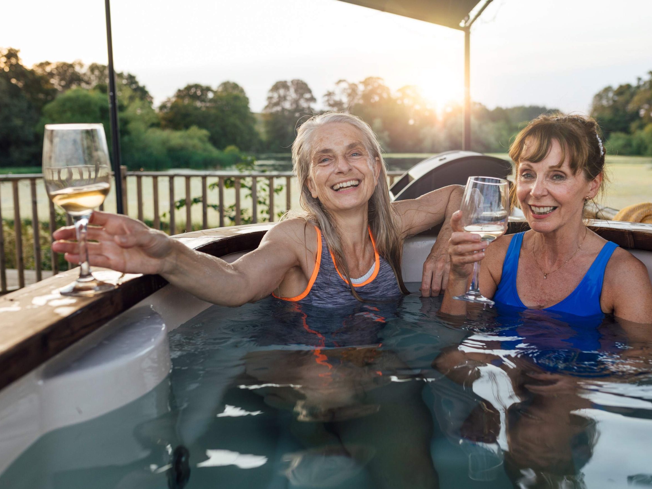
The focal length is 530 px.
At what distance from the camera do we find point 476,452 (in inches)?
47.5

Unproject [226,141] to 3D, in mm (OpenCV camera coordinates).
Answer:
(-3259, -3373, 17272)

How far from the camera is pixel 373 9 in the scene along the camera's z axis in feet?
14.6

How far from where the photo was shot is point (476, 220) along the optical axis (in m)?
1.42

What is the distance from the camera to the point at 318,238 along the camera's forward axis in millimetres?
2141

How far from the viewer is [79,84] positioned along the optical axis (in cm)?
1788

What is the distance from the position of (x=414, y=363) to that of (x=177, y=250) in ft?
2.62

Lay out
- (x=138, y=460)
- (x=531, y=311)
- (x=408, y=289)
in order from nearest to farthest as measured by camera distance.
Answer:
(x=138, y=460), (x=531, y=311), (x=408, y=289)

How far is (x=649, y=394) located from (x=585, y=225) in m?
0.91

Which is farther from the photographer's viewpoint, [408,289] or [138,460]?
[408,289]

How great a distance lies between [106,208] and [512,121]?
9.73 meters

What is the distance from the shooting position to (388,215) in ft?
7.69

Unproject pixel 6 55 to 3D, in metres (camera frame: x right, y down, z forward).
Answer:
(-10.41, -6.17, 17.19)

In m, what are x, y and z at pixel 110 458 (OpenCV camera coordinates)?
(-0.44, 0.44, 1.09)

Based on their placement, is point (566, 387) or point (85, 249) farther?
point (566, 387)

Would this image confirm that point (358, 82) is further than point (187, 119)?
No

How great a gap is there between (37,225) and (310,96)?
1158 cm

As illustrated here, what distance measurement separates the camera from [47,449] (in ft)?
3.38

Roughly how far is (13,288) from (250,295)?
4141 mm

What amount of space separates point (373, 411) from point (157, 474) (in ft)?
1.79

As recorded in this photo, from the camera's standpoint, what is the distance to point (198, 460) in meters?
1.14

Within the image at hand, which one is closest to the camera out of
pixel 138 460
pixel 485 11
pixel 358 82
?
pixel 138 460

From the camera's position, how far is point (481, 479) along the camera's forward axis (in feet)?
3.68
